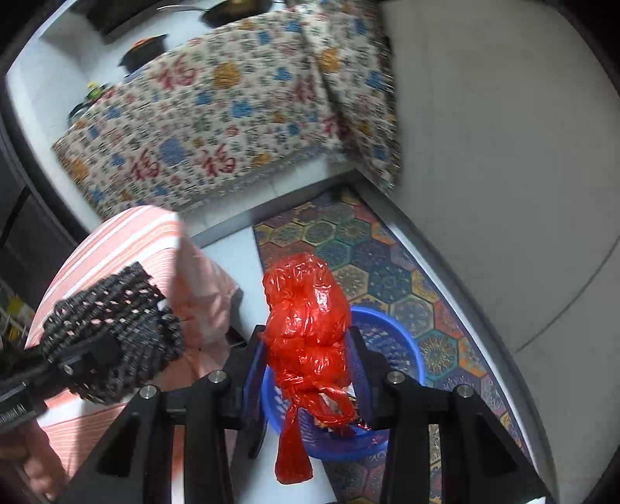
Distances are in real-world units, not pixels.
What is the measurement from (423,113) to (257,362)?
1.770ft

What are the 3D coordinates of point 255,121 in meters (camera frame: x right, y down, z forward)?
(-0.160, -0.475, 0.665)

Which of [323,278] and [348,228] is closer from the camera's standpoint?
[323,278]

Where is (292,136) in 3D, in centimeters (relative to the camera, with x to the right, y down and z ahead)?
(-4.4, -45.5, 74.2)

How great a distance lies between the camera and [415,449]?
0.145 ft

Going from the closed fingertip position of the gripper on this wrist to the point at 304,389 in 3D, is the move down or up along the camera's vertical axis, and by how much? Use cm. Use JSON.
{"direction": "down", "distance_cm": 2.3}

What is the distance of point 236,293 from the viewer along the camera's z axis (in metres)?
0.809

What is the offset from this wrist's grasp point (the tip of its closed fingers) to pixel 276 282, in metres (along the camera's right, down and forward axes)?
(-0.017, -0.029, 0.001)

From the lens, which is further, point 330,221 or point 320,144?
point 330,221

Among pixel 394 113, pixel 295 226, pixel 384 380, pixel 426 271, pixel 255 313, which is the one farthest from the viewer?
pixel 295 226

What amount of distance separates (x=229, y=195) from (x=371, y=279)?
1.982 ft

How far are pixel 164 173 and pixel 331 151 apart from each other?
1.915 ft

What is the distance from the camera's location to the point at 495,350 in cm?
43.9

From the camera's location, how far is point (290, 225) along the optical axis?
37.66 inches

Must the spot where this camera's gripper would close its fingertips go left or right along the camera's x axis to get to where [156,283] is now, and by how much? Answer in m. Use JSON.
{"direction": "left", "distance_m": 0.175}

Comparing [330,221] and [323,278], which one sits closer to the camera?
[323,278]

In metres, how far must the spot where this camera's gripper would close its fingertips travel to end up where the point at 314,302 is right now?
0.023

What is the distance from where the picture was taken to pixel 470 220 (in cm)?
40.6

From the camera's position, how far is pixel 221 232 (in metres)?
0.993

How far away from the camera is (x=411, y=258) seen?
2.337ft

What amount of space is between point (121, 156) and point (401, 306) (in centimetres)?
101.3

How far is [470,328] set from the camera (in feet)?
1.699

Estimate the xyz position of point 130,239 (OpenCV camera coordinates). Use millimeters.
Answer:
(-309, -50, 338)

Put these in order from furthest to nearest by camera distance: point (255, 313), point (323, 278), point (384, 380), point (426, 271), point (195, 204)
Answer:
point (195, 204), point (255, 313), point (426, 271), point (323, 278), point (384, 380)

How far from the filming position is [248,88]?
0.572m

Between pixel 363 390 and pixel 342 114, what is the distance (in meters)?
0.749

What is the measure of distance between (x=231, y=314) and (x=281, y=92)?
75.0 cm
